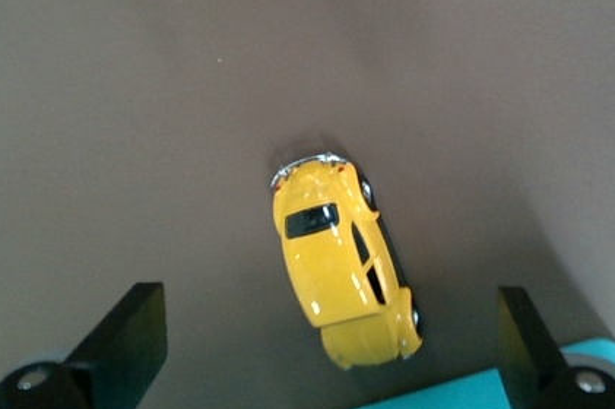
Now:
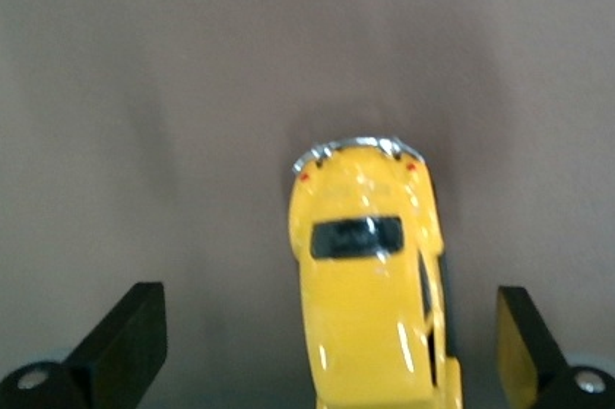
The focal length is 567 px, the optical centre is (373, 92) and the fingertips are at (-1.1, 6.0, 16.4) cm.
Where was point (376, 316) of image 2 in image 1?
[335, 267]
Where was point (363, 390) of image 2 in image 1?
[335, 314]
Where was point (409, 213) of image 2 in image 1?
[344, 199]
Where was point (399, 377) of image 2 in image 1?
[356, 302]
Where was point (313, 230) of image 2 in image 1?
[286, 220]
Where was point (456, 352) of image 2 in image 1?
[407, 284]
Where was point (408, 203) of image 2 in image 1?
[343, 193]
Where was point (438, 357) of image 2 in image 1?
[384, 285]
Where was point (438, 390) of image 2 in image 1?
[388, 307]
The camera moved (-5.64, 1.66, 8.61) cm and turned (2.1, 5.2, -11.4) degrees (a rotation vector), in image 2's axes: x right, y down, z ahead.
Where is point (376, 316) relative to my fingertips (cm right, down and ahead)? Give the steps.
In image 1: (335, 267)
Lens distortion: small
Without the rotation = (335, 267) rotated by (-2.1, -5.2, 11.4) degrees = (245, 276)
Shift in x = 245 - 376 = -131 px
Pixels from centre = 245 - 373 = -128 px
Depth = (focal length * move right - pixels from centre * move ahead) / shift = (567 * (-5.64) - (-128) * 8.61) / (-131) = (-3197.88 - (-1102.08)) / (-131) = -2095.8 / (-131) = 16.0 cm
Right of the camera = (x - centre x) * depth / focal length = (376 - 373) * 16.0 / 567 = 0.1 cm
Down from the camera = (y - centre y) * depth / focal length = (316 - 92) * 16.0 / 567 = 6.3 cm
From the fingertips = (right, down, depth) - fingertips = (0.1, 6.3, 16.0) - (-1.1, 6.0, 16.4) = (1.2, 0.3, -0.4) cm
Would the fingertips close on that exact spot? yes
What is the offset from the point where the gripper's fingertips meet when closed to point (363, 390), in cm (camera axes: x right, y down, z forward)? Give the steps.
In image 1: (335, 314)
Lens distortion: small
Without the rotation = (335, 314) rotated by (-2.1, -5.2, 11.4) degrees = (235, 324)
Shift in x = 235 - 363 = -128 px
Pixels from centre = 235 - 373 = -138 px
Depth = (focal length * move right - pixels from centre * move ahead) / shift = (567 * (-5.64) - (-138) * 8.61) / (-128) = (-3197.88 - (-1188.18)) / (-128) = -2009.7 / (-128) = 15.7 cm
Right of the camera = (x - centre x) * depth / focal length = (363 - 373) * 15.7 / 567 = -0.3 cm
Down from the camera = (y - centre y) * depth / focal length = (390 - 92) * 15.7 / 567 = 8.3 cm
From the fingertips = (right, down, depth) - fingertips = (-0.3, 8.3, 15.7) - (-1.1, 6.0, 16.4) = (0.8, 2.3, -0.7) cm
Would the fingertips close on that exact spot? no
